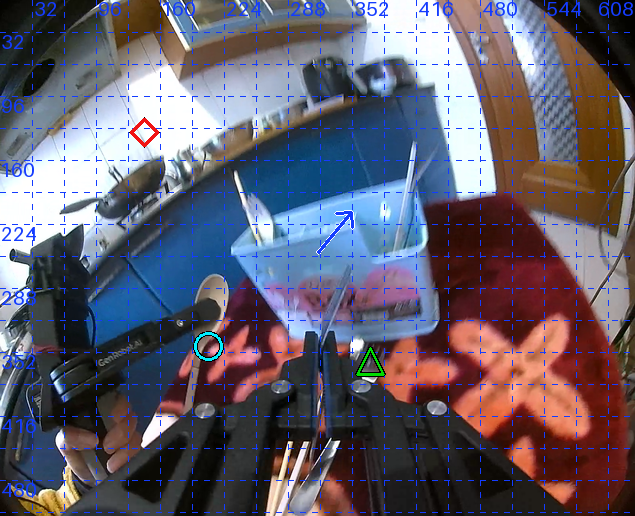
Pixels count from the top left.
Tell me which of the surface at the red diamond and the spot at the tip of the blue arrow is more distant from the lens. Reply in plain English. From the camera's viewpoint, the farther of the surface at the red diamond and the spot at the tip of the blue arrow is the surface at the red diamond.
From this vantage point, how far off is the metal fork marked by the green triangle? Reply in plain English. The camera sees the metal fork marked by the green triangle at a depth of 8.9 inches.
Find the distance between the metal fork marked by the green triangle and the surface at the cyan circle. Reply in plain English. A string stretched from the metal fork marked by the green triangle to the surface at the cyan circle would measure 10.7 inches.
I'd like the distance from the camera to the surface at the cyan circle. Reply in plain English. The surface at the cyan circle sits 14.1 inches from the camera.
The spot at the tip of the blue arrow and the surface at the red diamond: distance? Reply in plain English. The actual distance between the spot at the tip of the blue arrow and the surface at the red diamond is close to 44.9 inches.
